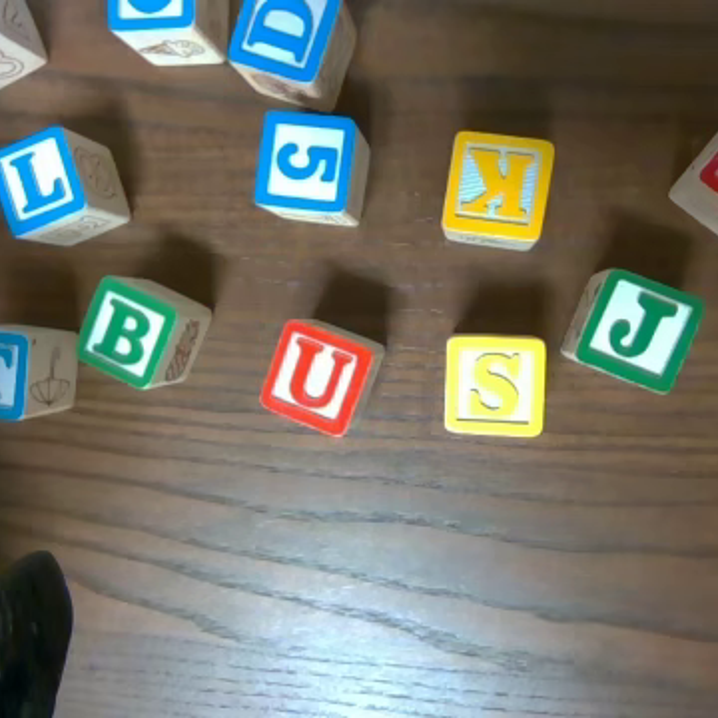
<question>fingertips to the green-topped cube located at (146, 326) under 20 centimetres? True or false?</question>
<answer>True.</answer>
<question>Would the hand remain short of the yellow cube located at (495, 365) following a 4.7 centimetres forward move along its axis? True or false?</question>
<answer>True.</answer>
<question>tool tip to the green cube located at (633, 330), distance please
Round it.</question>
<answer>approx 13 centimetres</answer>
<question>Compute the lateral displacement of the yellow cube located at (495, 365) from the center of the fingertips. Round it.</question>
<answer>4 centimetres to the right to line up with the yellow cube located at (495, 365).</answer>
